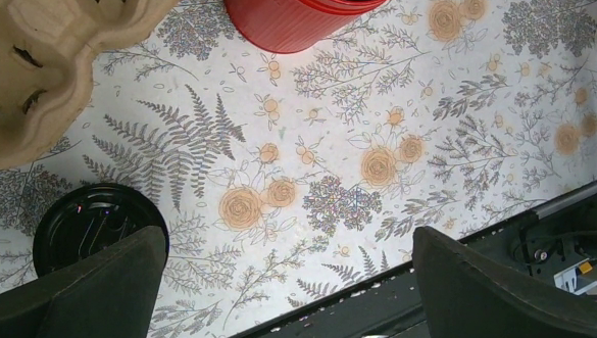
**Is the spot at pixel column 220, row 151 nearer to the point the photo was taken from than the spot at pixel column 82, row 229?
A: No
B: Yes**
A

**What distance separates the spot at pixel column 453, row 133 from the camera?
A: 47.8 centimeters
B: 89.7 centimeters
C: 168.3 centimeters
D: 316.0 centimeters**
A

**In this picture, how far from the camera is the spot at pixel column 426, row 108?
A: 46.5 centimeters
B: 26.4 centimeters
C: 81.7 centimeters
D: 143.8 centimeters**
A

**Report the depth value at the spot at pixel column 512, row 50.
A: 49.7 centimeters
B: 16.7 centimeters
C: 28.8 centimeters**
A

